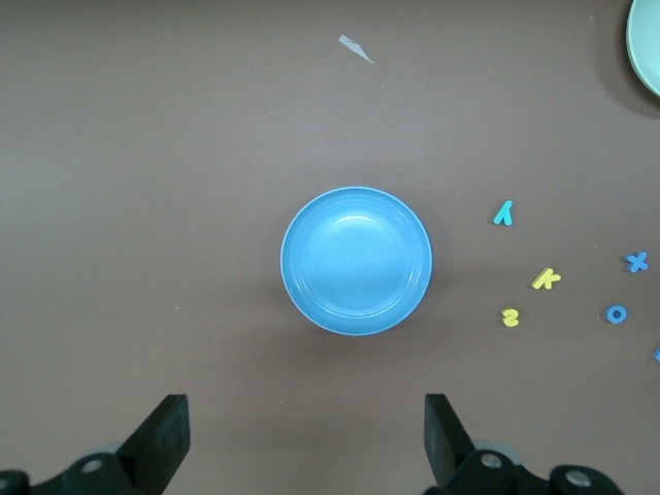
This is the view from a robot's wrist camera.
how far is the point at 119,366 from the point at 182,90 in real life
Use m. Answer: 0.405 meters.
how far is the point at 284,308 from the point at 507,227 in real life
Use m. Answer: 0.324 meters.
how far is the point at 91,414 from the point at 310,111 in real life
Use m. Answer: 0.550 meters.
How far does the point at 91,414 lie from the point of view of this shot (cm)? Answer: 59.8 centimeters.
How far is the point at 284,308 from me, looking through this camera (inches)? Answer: 22.1 inches.
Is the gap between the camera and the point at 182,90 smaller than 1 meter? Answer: Yes.
